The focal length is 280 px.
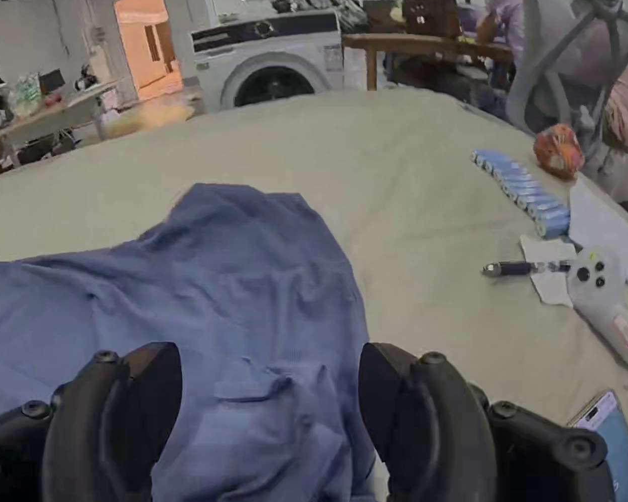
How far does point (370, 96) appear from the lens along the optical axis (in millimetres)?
747

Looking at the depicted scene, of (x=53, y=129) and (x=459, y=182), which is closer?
(x=459, y=182)

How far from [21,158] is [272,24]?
3.42 m

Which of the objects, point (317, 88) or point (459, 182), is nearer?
point (459, 182)

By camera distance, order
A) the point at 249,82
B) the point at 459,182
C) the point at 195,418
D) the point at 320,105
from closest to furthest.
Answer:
the point at 195,418 < the point at 459,182 < the point at 320,105 < the point at 249,82

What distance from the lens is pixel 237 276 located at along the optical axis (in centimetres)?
23.2

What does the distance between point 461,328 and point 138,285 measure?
275 millimetres

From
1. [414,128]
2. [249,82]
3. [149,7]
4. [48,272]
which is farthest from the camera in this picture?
[149,7]

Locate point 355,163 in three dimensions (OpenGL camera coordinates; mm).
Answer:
(64, 128, -408)

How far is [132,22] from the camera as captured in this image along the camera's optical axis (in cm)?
357.3

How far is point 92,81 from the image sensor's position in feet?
7.68

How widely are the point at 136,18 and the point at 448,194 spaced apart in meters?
6.59

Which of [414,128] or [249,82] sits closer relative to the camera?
[414,128]

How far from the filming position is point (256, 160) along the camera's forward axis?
0.45m

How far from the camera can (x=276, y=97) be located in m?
1.05

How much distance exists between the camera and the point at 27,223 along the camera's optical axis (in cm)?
34.8

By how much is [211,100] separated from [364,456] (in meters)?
1.21

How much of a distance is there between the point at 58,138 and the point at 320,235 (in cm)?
449.3

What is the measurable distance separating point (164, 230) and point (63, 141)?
425.4 cm

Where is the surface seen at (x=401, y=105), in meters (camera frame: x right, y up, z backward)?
(0.239, 0.365, -0.656)

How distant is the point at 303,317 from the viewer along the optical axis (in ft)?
0.65

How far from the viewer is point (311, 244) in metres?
0.25

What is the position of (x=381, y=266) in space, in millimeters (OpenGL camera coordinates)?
(61, -14, -255)
